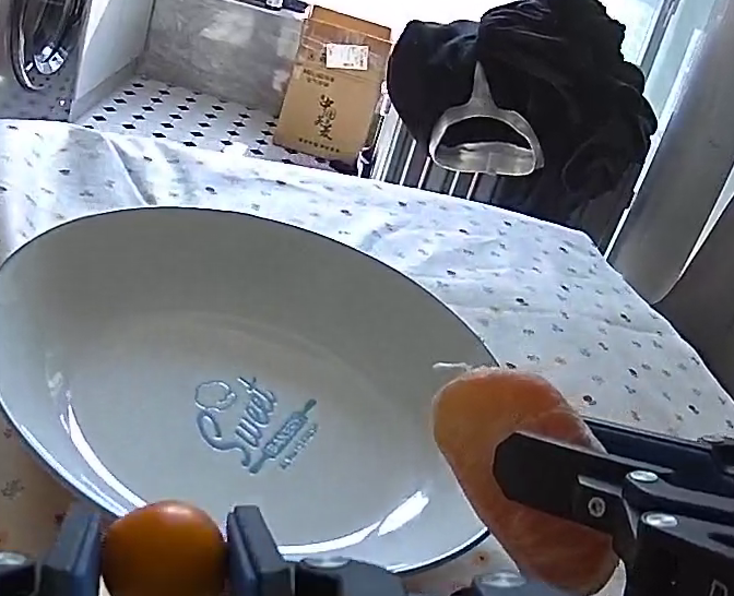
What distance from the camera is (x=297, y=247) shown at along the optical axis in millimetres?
377

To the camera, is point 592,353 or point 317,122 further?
point 317,122

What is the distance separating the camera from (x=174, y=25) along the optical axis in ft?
8.995

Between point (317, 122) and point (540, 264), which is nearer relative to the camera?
point (540, 264)

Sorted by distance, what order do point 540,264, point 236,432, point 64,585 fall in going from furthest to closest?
point 540,264
point 236,432
point 64,585

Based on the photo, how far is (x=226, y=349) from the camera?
0.339 metres

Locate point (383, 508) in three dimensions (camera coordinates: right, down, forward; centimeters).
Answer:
(0.8, 7.6, 29.1)

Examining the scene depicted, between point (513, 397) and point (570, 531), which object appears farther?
point (513, 397)

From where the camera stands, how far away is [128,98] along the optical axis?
100.92 inches

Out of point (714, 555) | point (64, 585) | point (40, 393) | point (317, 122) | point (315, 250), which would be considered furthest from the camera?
point (317, 122)

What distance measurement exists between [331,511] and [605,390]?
0.212 meters

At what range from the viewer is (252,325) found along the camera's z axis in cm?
35.5

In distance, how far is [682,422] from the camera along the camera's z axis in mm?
437

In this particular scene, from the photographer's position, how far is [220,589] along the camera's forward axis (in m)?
0.132

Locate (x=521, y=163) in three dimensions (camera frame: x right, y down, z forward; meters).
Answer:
(0.249, -0.210, 1.260)

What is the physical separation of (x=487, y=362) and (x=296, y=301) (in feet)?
0.296

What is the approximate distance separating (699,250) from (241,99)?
196.3 centimetres

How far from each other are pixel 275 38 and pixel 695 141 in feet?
5.951

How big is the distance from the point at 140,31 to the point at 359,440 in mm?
2630

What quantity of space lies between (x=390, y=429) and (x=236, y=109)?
2.599m

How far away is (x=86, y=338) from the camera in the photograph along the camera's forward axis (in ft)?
0.989

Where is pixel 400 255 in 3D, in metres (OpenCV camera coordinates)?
(0.020, -0.025, 0.489)

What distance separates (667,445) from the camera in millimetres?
213
